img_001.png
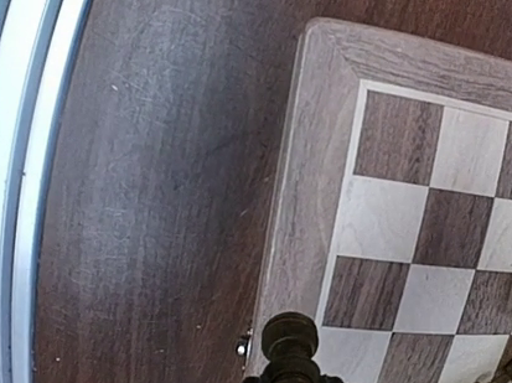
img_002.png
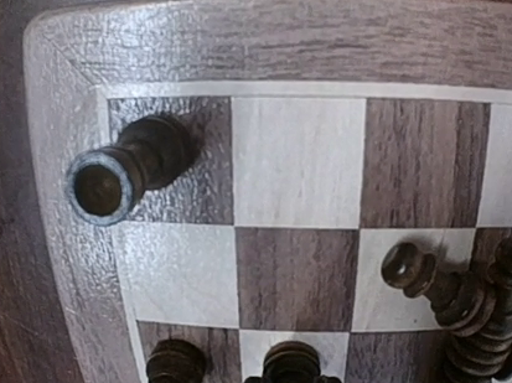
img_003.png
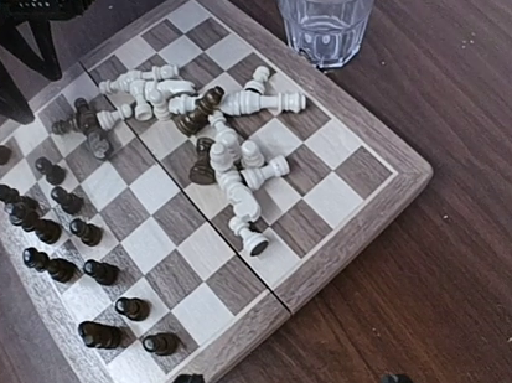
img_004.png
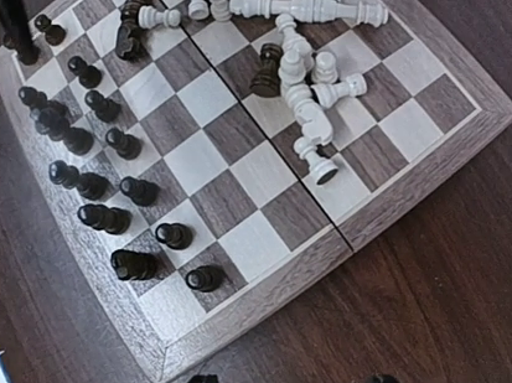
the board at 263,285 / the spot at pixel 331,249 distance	4.3 centimetres.
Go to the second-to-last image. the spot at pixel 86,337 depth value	22.7 centimetres.
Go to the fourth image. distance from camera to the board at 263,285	23.2 centimetres.
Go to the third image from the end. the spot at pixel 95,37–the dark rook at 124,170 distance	4.3 centimetres.
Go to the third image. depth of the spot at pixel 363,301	28.0 centimetres.
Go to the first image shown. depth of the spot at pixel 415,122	14.2 centimetres.
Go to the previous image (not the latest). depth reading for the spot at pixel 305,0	27.7 centimetres.
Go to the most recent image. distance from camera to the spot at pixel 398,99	24.3 centimetres.
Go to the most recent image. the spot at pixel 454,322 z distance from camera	23.8 centimetres.
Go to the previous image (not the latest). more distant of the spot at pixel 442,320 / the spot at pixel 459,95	The spot at pixel 459,95.
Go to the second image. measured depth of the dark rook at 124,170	6.6 centimetres.
